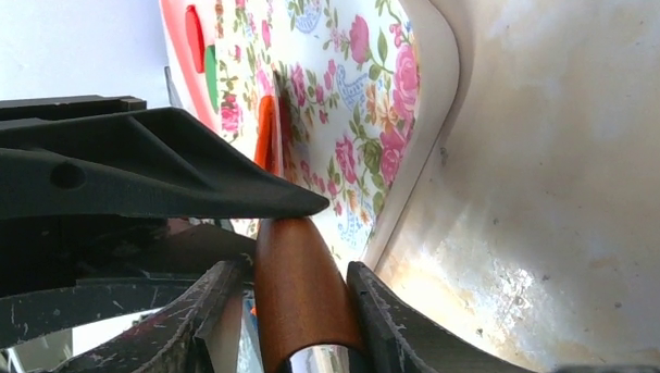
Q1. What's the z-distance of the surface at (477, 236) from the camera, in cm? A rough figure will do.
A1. 13 cm.

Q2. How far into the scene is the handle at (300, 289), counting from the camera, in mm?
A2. 123 mm.

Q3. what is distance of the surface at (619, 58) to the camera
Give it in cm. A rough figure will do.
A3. 9 cm.

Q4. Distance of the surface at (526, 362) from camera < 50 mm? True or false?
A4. False.

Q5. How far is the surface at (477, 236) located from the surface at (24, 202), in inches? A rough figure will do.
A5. 5 in.

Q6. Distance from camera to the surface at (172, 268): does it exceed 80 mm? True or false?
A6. True.

